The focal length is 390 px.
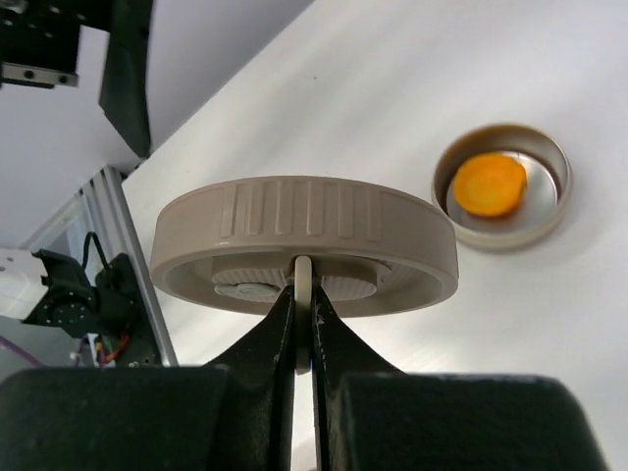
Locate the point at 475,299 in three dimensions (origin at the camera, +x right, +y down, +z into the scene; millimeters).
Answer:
(152, 57, 359)

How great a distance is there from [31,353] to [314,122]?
1.974 ft

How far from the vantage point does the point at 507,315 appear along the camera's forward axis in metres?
0.34

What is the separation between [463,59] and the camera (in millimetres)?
439

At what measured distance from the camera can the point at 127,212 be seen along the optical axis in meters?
0.66

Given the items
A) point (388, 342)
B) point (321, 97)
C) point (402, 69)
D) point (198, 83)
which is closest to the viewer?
point (388, 342)

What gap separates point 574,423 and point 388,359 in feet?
1.20

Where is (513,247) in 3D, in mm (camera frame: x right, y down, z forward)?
(187, 8, 357)

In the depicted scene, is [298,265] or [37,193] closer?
[298,265]

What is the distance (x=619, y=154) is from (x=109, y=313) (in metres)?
0.60

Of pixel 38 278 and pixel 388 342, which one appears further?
pixel 38 278

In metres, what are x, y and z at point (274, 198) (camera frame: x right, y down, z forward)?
(-0.011, -0.011, 0.106)

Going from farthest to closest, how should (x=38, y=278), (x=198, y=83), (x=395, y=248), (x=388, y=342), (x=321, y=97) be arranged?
(x=198, y=83) → (x=321, y=97) → (x=38, y=278) → (x=388, y=342) → (x=395, y=248)

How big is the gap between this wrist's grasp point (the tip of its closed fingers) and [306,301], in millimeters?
28

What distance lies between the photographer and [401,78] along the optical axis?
0.47m

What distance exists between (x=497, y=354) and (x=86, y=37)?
66.2cm

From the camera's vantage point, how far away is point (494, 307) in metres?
0.35

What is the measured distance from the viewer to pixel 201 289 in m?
0.18

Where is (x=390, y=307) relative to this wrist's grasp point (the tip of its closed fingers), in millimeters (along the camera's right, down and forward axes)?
(42, 15, 47)

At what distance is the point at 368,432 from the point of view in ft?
0.10

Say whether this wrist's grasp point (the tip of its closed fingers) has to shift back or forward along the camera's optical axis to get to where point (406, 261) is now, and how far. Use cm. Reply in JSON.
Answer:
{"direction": "back", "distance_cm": 3.5}

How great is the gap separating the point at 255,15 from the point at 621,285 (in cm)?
62.7

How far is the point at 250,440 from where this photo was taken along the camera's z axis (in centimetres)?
4.2

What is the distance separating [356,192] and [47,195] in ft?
2.56

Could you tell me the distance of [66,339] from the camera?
23.98 inches

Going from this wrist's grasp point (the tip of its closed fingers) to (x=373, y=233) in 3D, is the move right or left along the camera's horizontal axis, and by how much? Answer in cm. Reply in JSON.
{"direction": "right", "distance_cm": 2.0}

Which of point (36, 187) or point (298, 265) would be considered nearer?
point (298, 265)
